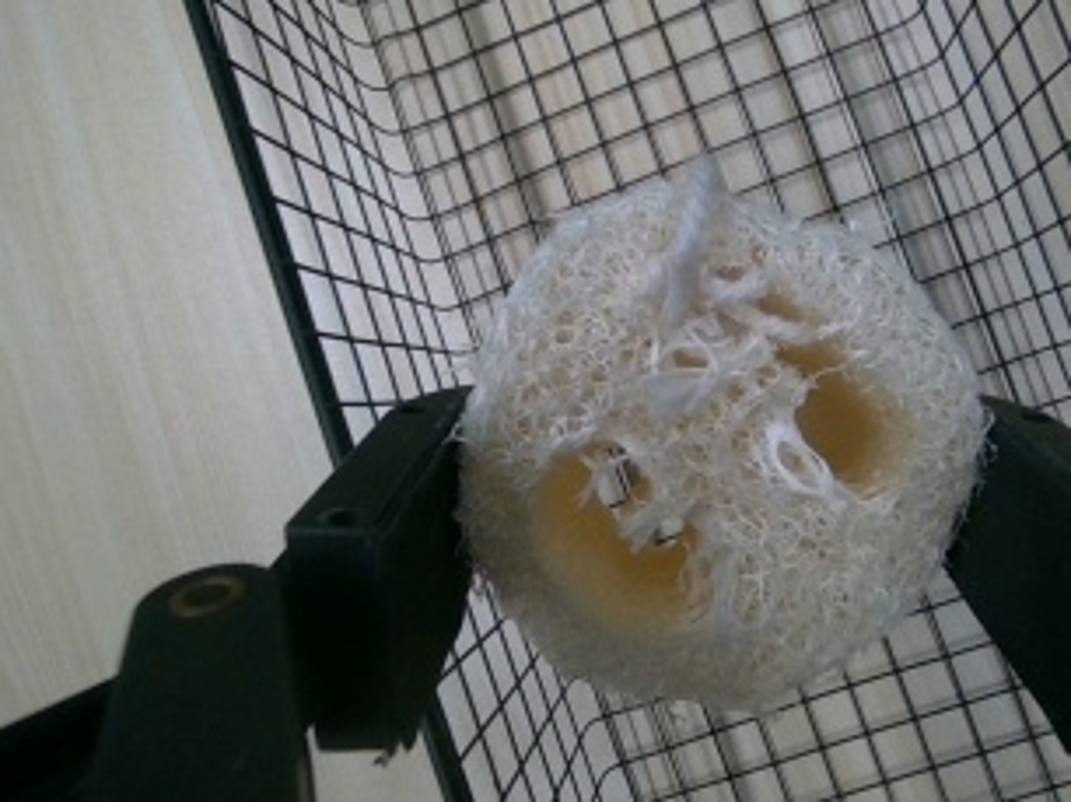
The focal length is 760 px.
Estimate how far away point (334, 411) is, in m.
0.131
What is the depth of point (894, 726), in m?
0.196
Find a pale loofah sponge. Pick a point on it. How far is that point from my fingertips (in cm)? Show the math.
Where the fingertips would meet: pixel (695, 425), depth ≈ 11.2 cm
Pale loofah sponge: pixel (726, 425), depth ≈ 7.9 cm
Forward = object depth − fingertip depth = 7.9 − 11.2 = -3.3 cm
Right of the fingertips ≈ 0.1 cm
Down from the fingertips ≈ -0.2 cm
Straight-line distance = √(forward² + right² + down²) = √((-3.3)² + 0.1² + (-0.2)²) = 3.3 cm
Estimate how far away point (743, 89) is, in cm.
20.2
